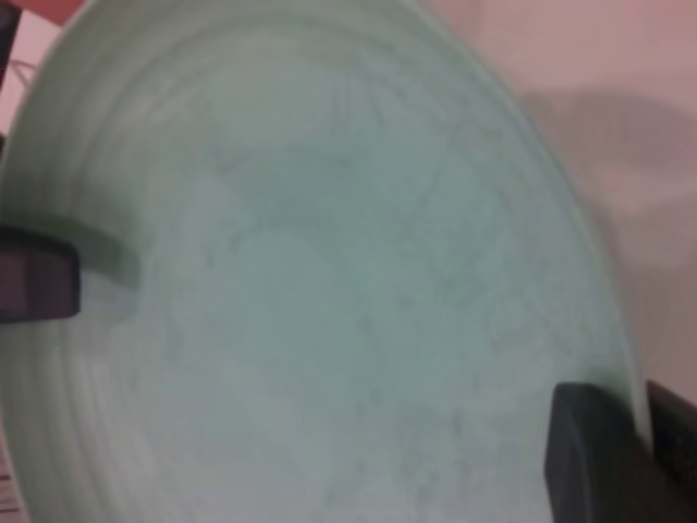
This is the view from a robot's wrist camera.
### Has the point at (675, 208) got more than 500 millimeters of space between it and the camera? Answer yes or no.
No.

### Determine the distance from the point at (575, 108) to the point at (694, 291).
~85 millimeters.

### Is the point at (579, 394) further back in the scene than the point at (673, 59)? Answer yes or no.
No.

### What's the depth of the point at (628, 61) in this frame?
~249 millimeters.

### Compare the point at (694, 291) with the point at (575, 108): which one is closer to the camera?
The point at (694, 291).

